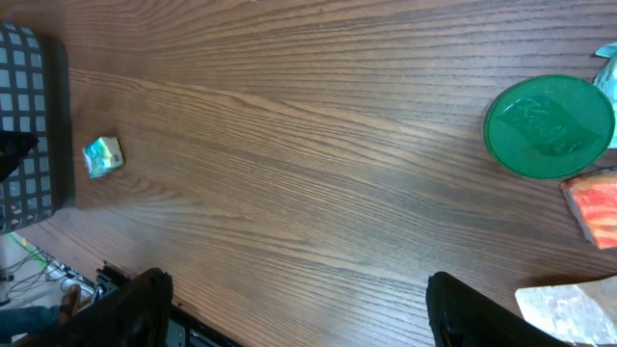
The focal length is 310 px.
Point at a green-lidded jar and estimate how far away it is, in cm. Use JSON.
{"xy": [549, 121], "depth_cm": 19.2}
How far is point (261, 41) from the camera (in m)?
0.376
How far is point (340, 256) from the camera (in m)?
0.369
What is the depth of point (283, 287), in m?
0.415
